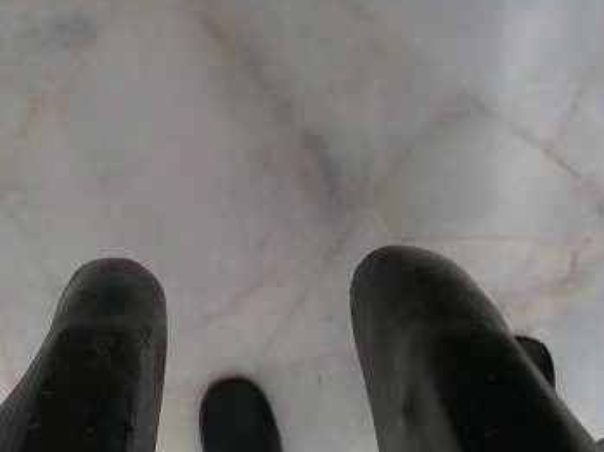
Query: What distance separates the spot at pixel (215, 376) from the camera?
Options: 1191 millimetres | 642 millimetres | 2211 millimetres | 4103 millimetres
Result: 642 millimetres
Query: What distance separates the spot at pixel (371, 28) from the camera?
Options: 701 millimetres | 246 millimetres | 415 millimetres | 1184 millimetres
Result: 701 millimetres
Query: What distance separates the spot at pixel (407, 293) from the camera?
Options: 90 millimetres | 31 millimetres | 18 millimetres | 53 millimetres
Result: 90 millimetres
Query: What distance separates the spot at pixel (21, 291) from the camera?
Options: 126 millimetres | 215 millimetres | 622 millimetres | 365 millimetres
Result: 622 millimetres
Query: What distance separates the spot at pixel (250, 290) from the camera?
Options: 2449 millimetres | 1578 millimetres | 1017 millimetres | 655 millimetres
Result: 655 millimetres
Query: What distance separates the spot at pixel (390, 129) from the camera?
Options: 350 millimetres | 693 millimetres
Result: 693 millimetres
